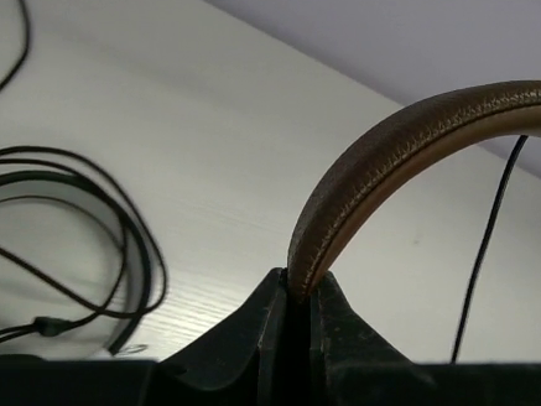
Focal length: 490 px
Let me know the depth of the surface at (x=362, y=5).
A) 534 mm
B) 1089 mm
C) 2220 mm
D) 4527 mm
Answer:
A
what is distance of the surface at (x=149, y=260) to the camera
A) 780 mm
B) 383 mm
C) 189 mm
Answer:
B
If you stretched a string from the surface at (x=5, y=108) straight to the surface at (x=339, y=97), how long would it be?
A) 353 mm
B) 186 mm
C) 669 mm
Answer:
A
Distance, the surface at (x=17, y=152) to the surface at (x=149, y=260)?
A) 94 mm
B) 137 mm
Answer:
B
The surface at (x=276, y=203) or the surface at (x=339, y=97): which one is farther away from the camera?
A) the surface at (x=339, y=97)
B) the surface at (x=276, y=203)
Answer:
A
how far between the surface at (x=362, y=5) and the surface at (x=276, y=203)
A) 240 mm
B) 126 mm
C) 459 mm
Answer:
A
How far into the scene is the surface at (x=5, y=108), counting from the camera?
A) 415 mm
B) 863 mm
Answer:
A
